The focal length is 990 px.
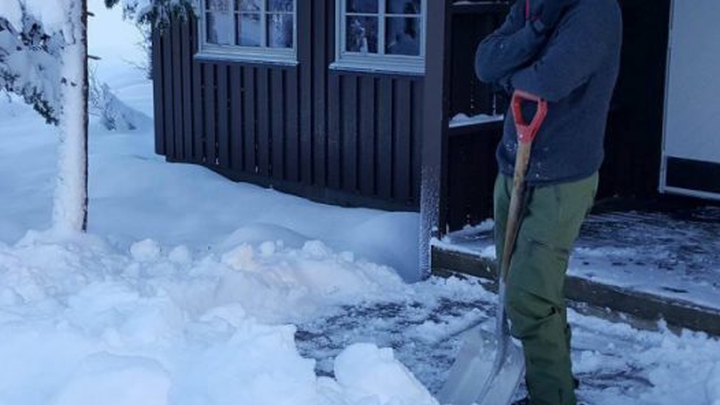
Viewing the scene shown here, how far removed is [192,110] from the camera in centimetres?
1036

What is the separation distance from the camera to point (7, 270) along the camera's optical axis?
5.93m

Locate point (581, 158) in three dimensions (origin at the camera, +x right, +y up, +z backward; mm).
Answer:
(857, 176, -3933)

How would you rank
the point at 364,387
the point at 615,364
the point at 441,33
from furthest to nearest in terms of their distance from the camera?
the point at 441,33
the point at 615,364
the point at 364,387

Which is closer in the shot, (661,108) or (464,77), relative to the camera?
(464,77)

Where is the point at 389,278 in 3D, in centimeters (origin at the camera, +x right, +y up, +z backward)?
(18, -48, -637)

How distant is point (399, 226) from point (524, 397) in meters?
3.05

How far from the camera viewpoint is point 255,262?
616 cm

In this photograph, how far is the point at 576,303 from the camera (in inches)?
226

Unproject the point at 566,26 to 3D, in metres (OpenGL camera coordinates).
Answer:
(0.77, 0.66, -3.76)

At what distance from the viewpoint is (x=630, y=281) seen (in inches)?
220

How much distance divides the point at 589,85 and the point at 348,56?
4987 millimetres

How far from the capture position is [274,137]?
948 cm

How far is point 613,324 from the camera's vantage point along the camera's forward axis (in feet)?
18.3

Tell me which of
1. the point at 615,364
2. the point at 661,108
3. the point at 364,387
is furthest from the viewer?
the point at 661,108

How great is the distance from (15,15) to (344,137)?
11.4 ft

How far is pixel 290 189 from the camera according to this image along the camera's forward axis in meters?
9.48

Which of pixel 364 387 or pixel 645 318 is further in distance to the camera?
pixel 645 318

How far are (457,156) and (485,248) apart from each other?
2.19ft

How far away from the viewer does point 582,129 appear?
392cm

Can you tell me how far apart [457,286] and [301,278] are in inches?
38.0

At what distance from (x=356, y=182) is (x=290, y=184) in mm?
902

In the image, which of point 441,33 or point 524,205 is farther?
point 441,33
